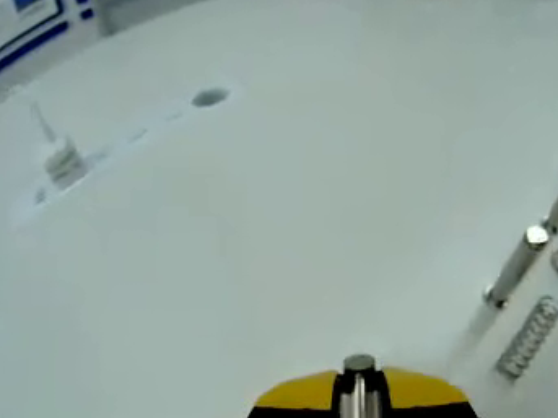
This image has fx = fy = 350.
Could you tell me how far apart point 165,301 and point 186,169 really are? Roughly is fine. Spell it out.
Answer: twelve centimetres
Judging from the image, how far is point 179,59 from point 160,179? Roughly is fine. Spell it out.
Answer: twenty-eight centimetres
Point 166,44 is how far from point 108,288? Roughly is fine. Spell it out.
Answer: forty-seven centimetres
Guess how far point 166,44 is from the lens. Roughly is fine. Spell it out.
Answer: fifty-three centimetres
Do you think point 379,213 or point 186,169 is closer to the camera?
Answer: point 379,213
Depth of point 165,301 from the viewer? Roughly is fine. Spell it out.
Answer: twenty centimetres
